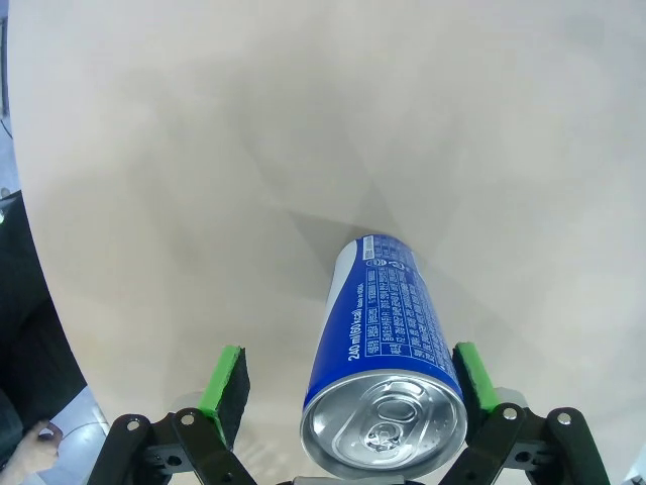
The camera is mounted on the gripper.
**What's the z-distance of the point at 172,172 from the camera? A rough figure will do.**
Looks like 8 in.

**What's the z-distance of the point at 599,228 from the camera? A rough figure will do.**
Looks like 8 in.

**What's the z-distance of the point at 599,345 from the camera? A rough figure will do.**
Looks like 9 in.

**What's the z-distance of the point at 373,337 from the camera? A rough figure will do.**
Looks like 4 in.

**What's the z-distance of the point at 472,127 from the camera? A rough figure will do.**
Looks like 7 in.

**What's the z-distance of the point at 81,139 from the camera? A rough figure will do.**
Looks like 8 in.

